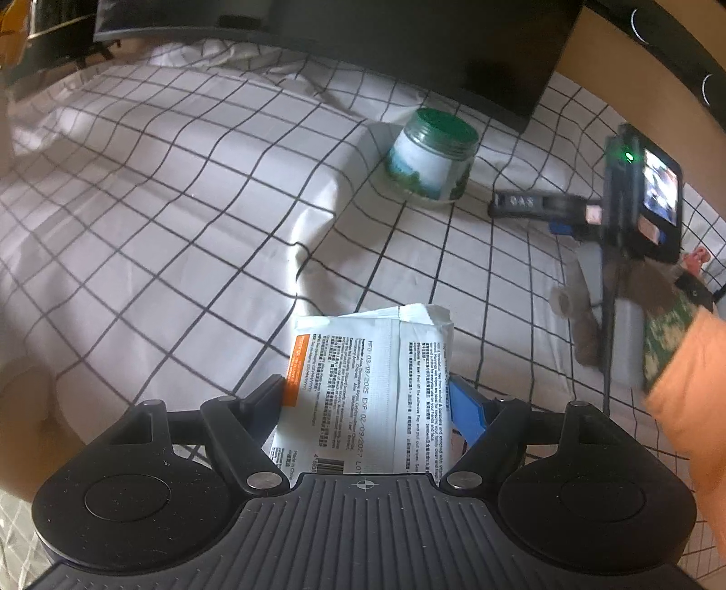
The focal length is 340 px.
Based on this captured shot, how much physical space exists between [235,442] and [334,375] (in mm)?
65

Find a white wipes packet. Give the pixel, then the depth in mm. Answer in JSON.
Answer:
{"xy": [367, 386], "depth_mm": 131}

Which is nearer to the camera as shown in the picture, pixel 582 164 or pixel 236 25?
pixel 236 25

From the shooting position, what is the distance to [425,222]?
0.30m

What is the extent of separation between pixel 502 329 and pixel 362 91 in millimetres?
356

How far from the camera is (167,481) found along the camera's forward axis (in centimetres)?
5.5

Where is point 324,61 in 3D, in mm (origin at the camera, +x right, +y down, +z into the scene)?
(-55, -339, 393)

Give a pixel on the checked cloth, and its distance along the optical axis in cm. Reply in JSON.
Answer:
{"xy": [181, 218], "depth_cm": 23.4}

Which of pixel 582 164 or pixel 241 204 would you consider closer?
pixel 241 204

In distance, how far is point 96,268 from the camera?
0.618 feet

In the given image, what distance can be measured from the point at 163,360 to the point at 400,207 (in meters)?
0.24

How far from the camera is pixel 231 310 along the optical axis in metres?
0.20

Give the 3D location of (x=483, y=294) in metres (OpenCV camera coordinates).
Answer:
(0.099, -0.005, 0.268)

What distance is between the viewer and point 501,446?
0.234 feet

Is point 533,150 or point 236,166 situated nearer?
point 236,166

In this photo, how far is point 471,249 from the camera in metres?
0.30

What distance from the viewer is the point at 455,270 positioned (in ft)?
0.91

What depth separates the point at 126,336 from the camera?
17.1cm

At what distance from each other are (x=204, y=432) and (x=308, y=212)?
201 mm
